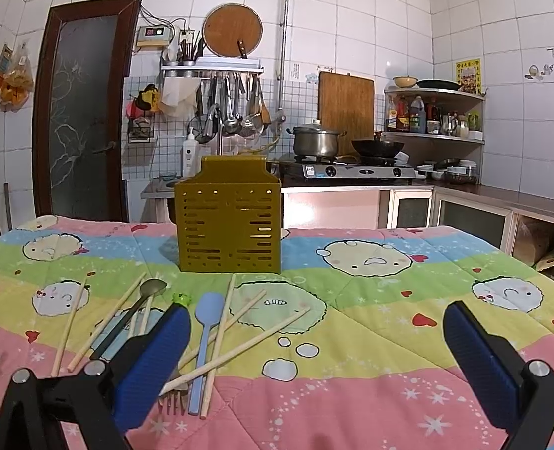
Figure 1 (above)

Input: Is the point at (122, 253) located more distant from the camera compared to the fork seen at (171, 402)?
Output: Yes
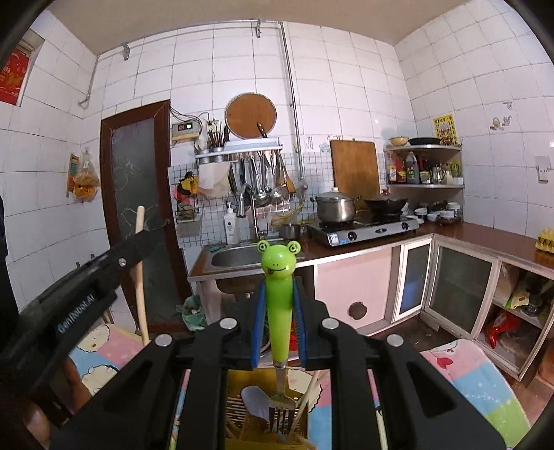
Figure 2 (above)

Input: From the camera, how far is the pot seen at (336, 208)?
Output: 121.7 centimetres
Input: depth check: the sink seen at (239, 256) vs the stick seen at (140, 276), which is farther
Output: The sink
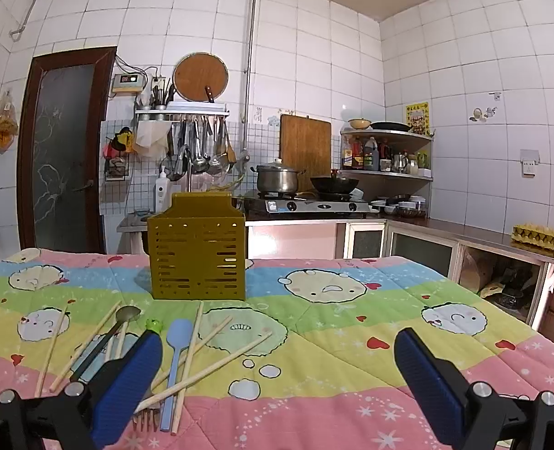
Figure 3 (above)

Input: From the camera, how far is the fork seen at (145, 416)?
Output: 17.1 centimetres
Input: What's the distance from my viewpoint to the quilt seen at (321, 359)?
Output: 26.9 centimetres
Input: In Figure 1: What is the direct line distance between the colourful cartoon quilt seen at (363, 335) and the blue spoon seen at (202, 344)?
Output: 15.6 centimetres
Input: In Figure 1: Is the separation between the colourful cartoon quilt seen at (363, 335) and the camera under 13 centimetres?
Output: No
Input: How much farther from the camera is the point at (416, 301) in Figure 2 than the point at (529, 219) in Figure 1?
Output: 20.8 centimetres
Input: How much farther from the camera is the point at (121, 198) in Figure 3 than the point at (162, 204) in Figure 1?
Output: 31.8 centimetres
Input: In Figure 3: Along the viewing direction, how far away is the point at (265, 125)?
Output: 190.3 centimetres
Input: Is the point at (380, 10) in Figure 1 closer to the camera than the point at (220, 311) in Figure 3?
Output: No
